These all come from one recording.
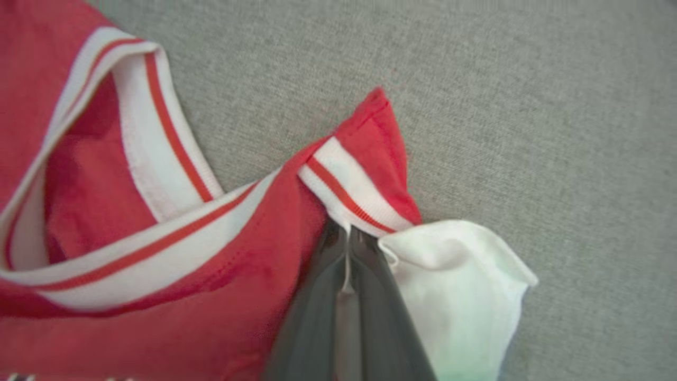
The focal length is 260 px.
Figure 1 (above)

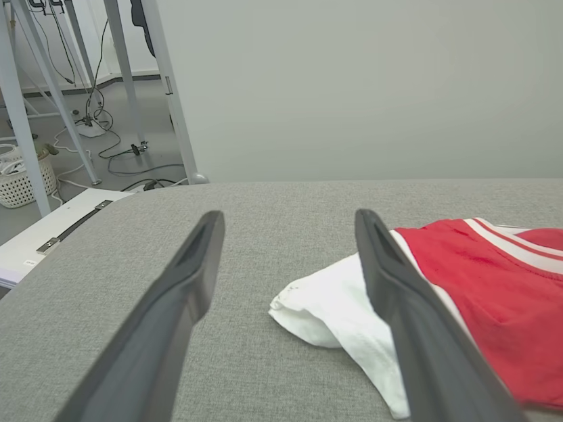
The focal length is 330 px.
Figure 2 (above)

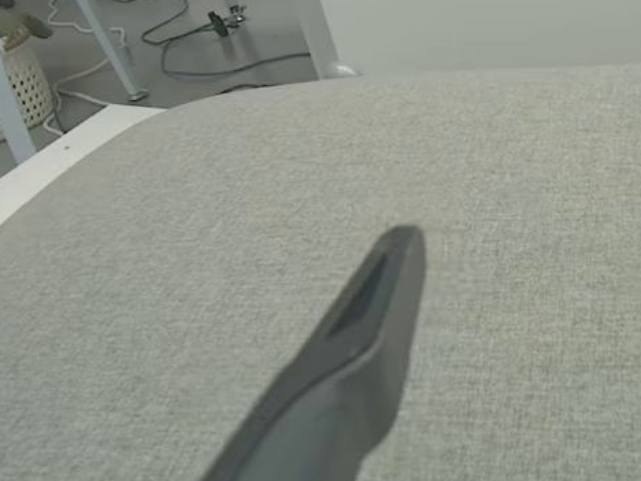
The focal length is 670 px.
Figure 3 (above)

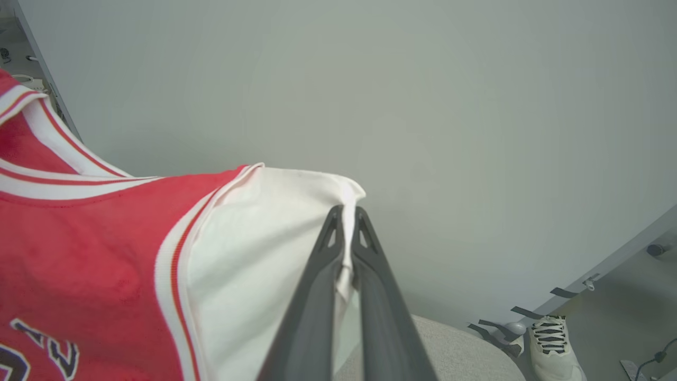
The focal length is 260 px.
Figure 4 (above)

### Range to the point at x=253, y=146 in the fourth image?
0.492 meters

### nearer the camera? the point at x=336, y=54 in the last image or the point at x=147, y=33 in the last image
the point at x=336, y=54 in the last image

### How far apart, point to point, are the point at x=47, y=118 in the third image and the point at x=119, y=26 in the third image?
0.455 meters

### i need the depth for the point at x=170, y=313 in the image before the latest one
0.270 meters

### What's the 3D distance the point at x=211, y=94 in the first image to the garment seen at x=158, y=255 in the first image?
0.059 meters

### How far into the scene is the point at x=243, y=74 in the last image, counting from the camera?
0.411 meters

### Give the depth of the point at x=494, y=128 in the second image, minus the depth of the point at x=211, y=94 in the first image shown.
0.469 meters

